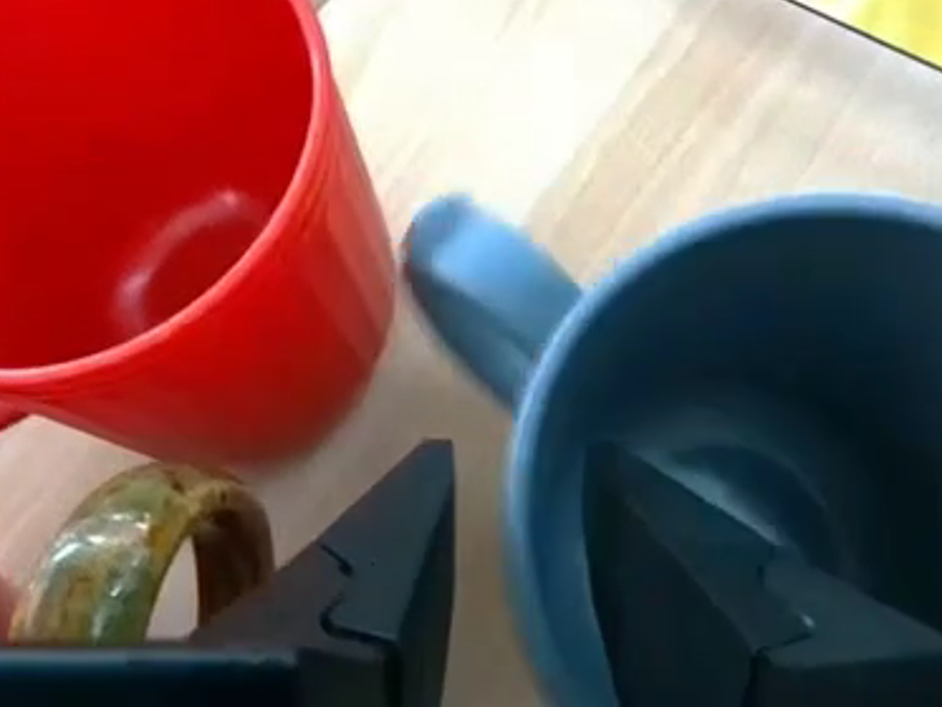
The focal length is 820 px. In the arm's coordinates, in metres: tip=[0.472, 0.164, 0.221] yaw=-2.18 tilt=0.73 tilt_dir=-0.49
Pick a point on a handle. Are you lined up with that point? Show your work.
Handle: at (162, 506)
Where the gripper would land, going straight down: (540, 559)
Offset right in the picture ≈ -0.046 m
Offset up in the picture ≈ -0.005 m (measured in the arm's xy plane; from this camera angle, the point appears above the landing spot)
Picture right, in the arm's axes = (cos(yaw), sin(yaw)) = (cos(-2.18), sin(-2.18)) = (-0.572, -0.820)
Picture up, in the arm's axes = (-sin(yaw), cos(yaw)) = (0.820, -0.572)
Move = offset right × picture right + offset up × picture up = -0.046 × (-0.572, -0.820) + (-0.005) × (0.820, -0.572) = (0.022, 0.041) m
New position = tip + move = (0.472, 0.164) + (0.022, 0.041) = (0.494, 0.205) m
Distance to move = √(0.022² + 0.041²) = 0.047 m
Lined up (within 0.02 m)? 0.047 ≥ 0.02, so no
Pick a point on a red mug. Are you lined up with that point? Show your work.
Red mug: at (89, 220)
Where the gripper would land, going straight down: (540, 559)
Offset right in the picture ≈ -0.101 m
Offset up in the picture ≈ 0.072 m
Picture right, in the arm's axes = (cos(yaw), sin(yaw)) = (cos(-2.18), sin(-2.18)) = (-0.572, -0.820)
Picture up, in the arm's axes = (-sin(yaw), cos(yaw)) = (0.820, -0.572)
Move = offset right × picture right + offset up × picture up = -0.101 × (-0.572, -0.820) + 0.072 × (0.820, -0.572) = (0.117, 0.042) m
New position = tip + move = (0.472, 0.164) + (0.117, 0.042) = (0.589, 0.206) m
Distance to move = √(0.117² + 0.042²) = 0.124 m
Lined up (within 0.02 m)? 0.124 ≥ 0.02, so no
